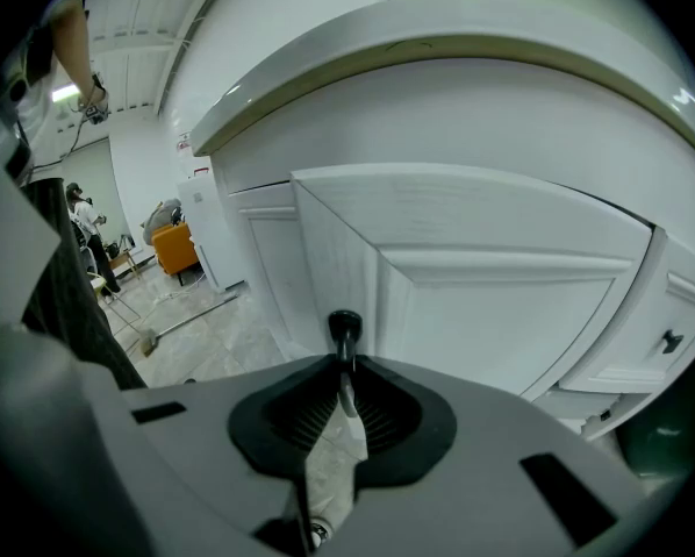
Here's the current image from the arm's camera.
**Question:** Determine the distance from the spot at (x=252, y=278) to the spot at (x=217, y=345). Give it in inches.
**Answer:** 26.8

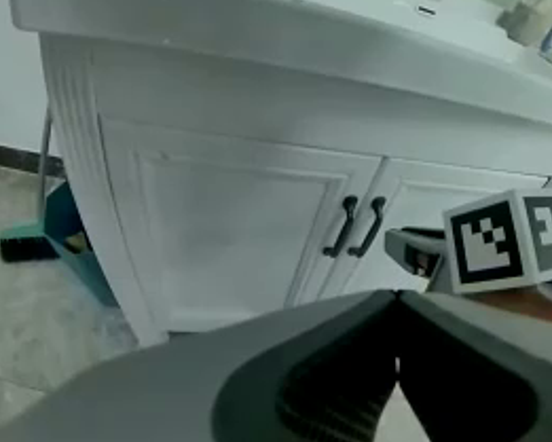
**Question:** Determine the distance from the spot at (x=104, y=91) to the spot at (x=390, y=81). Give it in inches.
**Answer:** 9.8

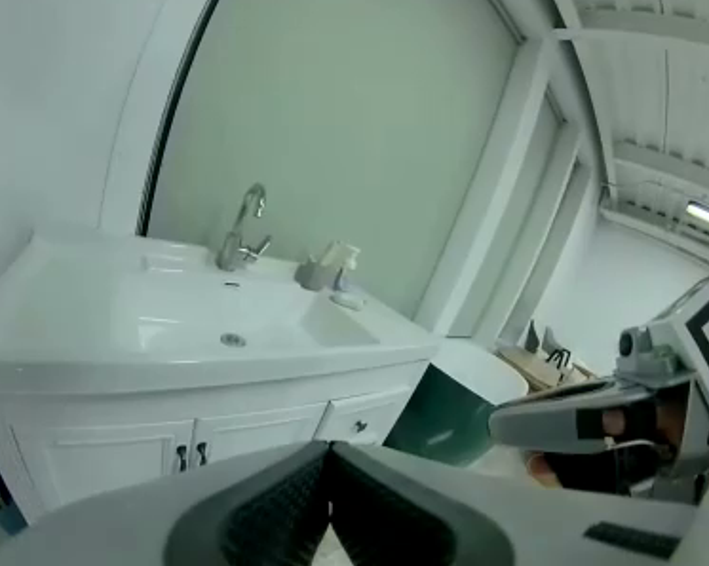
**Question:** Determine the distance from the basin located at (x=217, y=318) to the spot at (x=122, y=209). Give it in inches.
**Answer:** 15.2

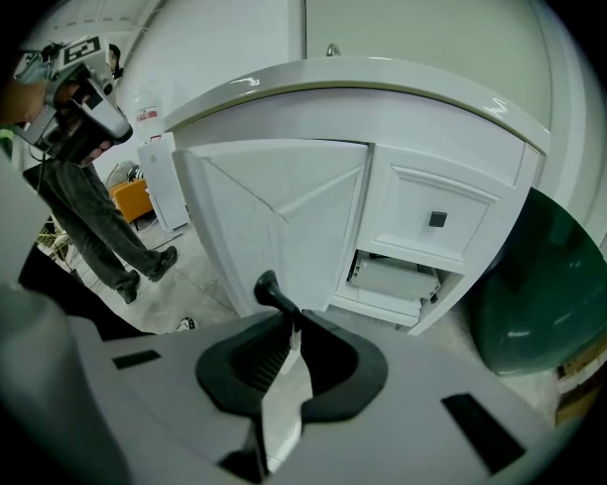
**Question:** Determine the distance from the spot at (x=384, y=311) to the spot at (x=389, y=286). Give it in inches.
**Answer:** 4.6

